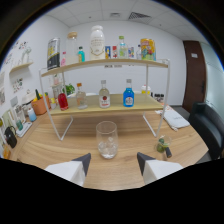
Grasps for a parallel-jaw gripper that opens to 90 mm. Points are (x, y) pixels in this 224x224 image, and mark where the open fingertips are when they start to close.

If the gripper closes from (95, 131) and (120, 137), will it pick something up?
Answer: Yes

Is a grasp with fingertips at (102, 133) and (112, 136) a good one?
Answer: No

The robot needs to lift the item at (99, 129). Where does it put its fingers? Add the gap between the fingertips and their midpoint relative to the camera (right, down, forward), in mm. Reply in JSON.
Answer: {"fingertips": [[93, 136], [120, 133]], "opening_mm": 84, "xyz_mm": [-16, 70, 266]}

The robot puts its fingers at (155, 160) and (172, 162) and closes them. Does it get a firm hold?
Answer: No

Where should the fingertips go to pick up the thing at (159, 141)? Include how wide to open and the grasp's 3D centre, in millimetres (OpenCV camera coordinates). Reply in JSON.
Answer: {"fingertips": [[153, 146], [171, 146]], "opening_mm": 87, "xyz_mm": [210, 142, 296]}

